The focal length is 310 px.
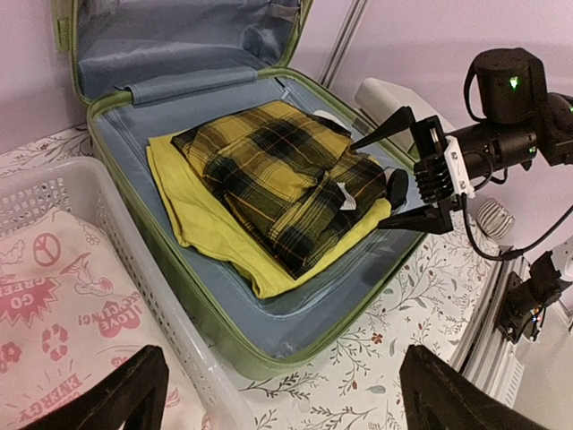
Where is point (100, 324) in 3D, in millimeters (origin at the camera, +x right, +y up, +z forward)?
(-143, -89, 198)

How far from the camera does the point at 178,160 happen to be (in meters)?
0.35

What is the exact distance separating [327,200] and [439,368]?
284 mm

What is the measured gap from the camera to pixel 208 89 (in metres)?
0.46

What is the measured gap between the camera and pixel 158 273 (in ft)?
0.79

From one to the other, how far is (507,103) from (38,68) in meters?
0.62

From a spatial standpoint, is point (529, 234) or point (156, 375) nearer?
point (156, 375)

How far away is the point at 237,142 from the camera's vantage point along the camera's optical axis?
0.38 metres

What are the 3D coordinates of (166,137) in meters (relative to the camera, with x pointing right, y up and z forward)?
(-0.152, 0.095, 0.369)

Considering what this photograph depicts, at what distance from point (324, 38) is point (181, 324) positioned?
813 mm

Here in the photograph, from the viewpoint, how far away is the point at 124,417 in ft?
0.21

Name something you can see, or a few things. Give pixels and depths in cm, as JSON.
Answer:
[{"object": "white perforated basket", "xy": [54, 184], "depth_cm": 27.8}, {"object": "pink-printed white cloth", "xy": [54, 296], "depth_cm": 19.7}]

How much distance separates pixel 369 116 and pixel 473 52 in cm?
32.9

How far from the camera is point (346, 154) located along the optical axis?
0.45 m

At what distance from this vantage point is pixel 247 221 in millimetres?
323

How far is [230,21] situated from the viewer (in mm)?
524

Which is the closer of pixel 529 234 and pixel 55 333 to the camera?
pixel 55 333

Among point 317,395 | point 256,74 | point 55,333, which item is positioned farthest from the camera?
point 256,74
